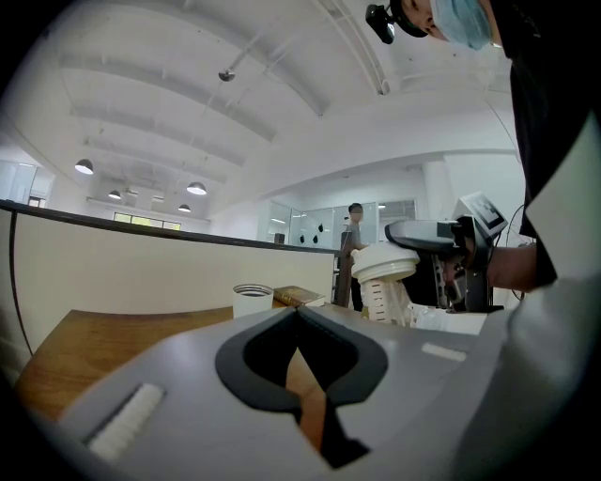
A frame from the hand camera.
Is it point (255, 217) or point (339, 303) that's farther from the camera? -> Point (255, 217).
Give the depth of point (263, 116) relative to the camera. -> Approximately 2.44 m.
Can you tell how far point (196, 171) is from the camera? -> Approximately 3.66 m.
which is deeper point (236, 180) or point (325, 111) -> Point (236, 180).
distance camera point (273, 173) -> Approximately 2.88 m.
